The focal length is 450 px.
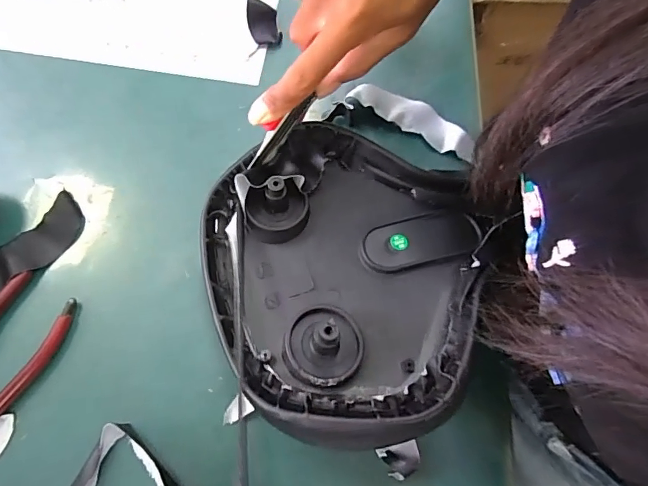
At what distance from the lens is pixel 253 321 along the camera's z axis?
261 mm

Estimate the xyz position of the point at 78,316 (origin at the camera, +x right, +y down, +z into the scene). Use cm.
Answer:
(-16.8, 5.0, 29.0)

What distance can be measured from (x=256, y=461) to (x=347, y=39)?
0.791 ft

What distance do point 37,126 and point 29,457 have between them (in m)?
0.243

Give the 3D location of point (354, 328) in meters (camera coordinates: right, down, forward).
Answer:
(0.014, 0.044, 0.247)

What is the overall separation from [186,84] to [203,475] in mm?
291

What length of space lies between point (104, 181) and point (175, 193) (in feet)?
0.183

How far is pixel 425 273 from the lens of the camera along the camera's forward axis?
27.6 cm

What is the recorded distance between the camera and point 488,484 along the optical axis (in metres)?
0.292

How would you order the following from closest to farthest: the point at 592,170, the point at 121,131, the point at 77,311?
the point at 592,170, the point at 77,311, the point at 121,131

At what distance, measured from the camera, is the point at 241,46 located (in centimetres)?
38.2

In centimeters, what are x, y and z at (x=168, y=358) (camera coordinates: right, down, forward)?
(-10.3, 7.5, 29.0)

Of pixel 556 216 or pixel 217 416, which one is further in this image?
pixel 217 416

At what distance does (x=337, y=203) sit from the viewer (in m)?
0.289

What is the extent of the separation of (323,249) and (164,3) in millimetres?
305

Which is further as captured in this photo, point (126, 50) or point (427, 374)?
point (126, 50)

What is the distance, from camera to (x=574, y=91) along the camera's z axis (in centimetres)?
19.9

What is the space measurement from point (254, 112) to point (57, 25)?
26.8 cm

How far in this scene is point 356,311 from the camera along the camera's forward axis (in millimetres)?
259

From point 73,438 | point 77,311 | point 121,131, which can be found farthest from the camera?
point 121,131

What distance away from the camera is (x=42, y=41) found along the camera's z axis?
1.192 ft

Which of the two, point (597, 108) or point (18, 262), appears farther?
point (18, 262)

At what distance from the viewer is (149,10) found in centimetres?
39.2
